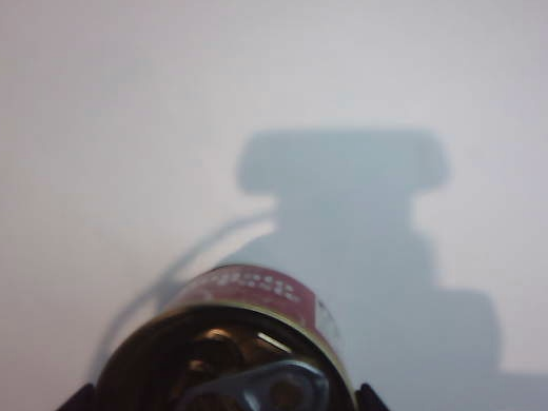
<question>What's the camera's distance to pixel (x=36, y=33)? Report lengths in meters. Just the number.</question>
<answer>0.213</answer>
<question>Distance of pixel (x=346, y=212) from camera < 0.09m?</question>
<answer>No.</answer>
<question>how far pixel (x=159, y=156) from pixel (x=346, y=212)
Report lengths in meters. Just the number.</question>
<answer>0.080</answer>
